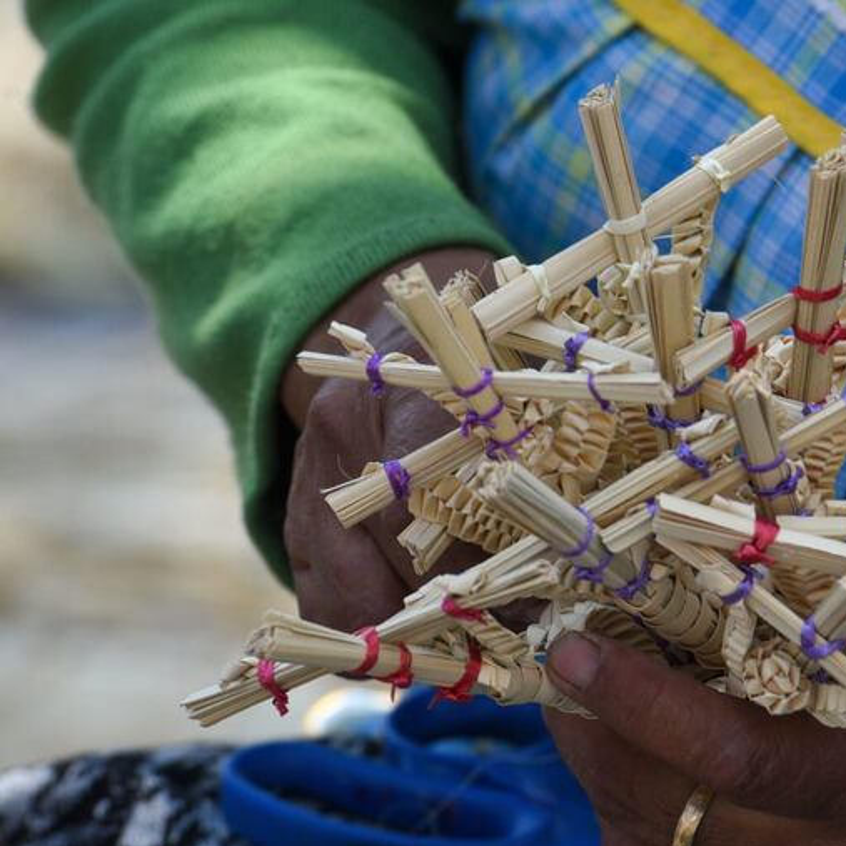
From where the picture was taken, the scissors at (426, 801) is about 54.8 centimetres away.
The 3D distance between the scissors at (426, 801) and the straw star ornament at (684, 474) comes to 17.7 centimetres.
